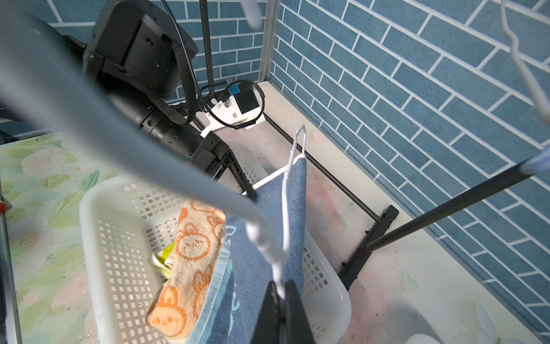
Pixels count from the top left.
Figure out whether the orange-cream bunny towel near (193, 247) or the yellow-green towel near (162, 257) is nearer the camera. Reply in plain English. Of the orange-cream bunny towel near (193, 247) and the yellow-green towel near (162, 257), the one nearer the lens is the orange-cream bunny towel.
Determine the distance from the yellow-green towel near (162, 257) to point (395, 322). Reply in plain English. Taking depth into account, the yellow-green towel near (162, 257) and point (395, 322) are 443 millimetres apart.
depth from camera for the white perforated basket near (89, 238)
Reply in plain English. The image puts the white perforated basket near (89, 238) at a depth of 251 millimetres.
At what distance from the camera does point (142, 101) appear? Reply in plain English. Along the camera's viewing axis, point (142, 101) is 186 millimetres out.
Looking at this photo, what's the depth of point (356, 17)? Reply in plain English. The camera sees point (356, 17) at a depth of 465 millimetres.
Tell me: point (395, 322) or point (406, 88), which is nearer the camera? Reply in plain English. Looking at point (395, 322) and point (406, 88), what sits nearer the lens is point (395, 322).
Please report the distance between the lens and point (504, 178). Reply in plain English. In this image, the depth of point (504, 178) is roughly 211 millimetres.
